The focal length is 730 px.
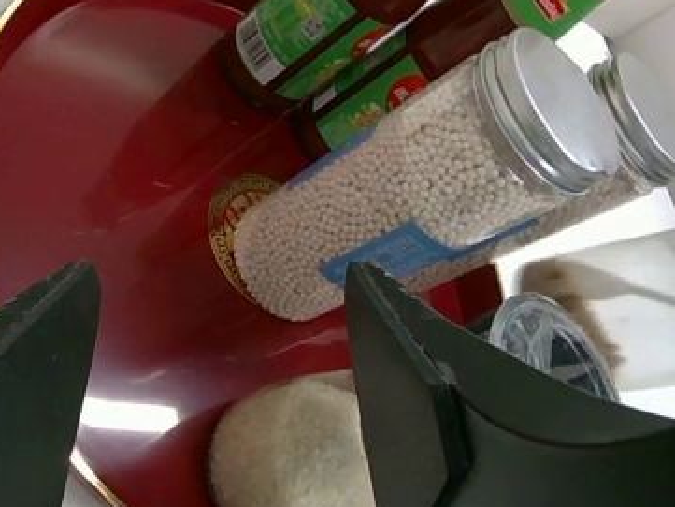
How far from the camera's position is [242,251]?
31.8 cm

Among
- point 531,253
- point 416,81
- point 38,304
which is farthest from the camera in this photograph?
point 531,253

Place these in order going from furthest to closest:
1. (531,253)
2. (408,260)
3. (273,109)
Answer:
(531,253)
(273,109)
(408,260)

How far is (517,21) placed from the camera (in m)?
0.31

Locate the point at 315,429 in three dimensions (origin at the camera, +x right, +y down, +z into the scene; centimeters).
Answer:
(-0.8, 5.9, 25.0)

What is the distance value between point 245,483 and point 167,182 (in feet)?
0.43

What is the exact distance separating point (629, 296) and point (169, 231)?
0.652ft

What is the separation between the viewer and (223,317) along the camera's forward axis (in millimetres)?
307

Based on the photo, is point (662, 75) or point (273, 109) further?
point (662, 75)

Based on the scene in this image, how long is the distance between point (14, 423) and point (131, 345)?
0.580 ft

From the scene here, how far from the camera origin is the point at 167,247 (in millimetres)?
300

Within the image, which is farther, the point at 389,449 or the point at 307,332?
the point at 307,332

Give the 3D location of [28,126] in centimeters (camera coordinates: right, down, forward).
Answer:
(-12.1, -5.0, 27.1)

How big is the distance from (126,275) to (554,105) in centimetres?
16.6

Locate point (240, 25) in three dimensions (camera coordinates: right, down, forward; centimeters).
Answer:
(-4.8, -11.4, 35.4)

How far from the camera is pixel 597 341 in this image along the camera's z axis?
34.0 centimetres

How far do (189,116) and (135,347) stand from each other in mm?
120

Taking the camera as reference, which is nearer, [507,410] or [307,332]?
[507,410]

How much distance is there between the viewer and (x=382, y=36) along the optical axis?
1.118ft

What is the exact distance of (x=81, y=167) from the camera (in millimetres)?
282

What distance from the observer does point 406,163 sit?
0.846ft

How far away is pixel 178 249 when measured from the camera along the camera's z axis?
303 millimetres
